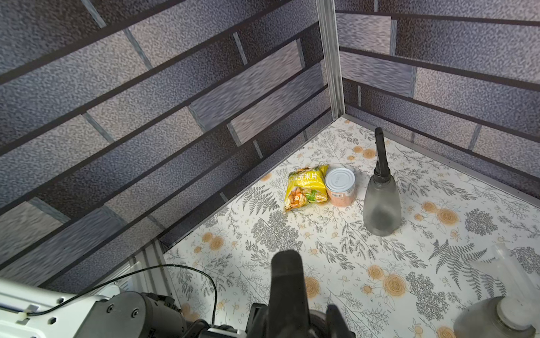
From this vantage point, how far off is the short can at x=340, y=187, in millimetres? 553 mm
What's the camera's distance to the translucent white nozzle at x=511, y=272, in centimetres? 21.9 cm
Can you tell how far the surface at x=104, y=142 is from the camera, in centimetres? 55.0 cm
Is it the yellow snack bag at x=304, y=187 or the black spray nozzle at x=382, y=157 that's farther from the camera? The yellow snack bag
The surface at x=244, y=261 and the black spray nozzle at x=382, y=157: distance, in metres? 0.388 m
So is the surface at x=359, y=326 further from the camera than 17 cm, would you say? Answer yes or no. Yes
